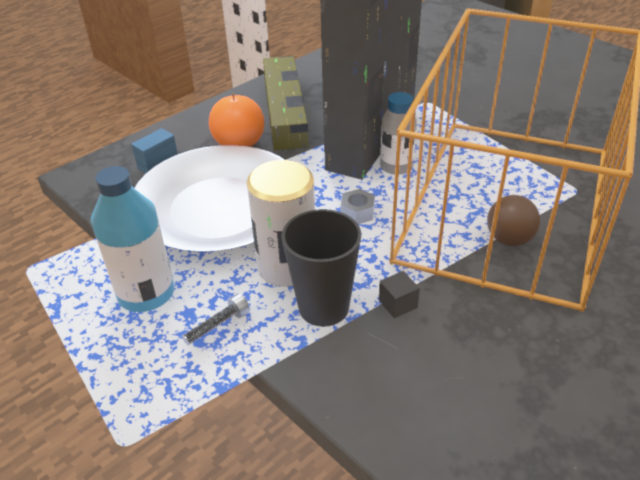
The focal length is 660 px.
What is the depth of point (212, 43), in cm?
281.5
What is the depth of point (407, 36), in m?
0.848
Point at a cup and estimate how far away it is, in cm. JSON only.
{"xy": [322, 277], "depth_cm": 59.9}
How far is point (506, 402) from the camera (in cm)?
58.6
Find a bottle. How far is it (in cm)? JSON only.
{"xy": [389, 134], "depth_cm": 81.1}
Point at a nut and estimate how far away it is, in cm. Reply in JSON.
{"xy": [358, 205], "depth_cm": 79.7}
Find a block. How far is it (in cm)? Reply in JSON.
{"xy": [154, 149], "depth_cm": 84.6}
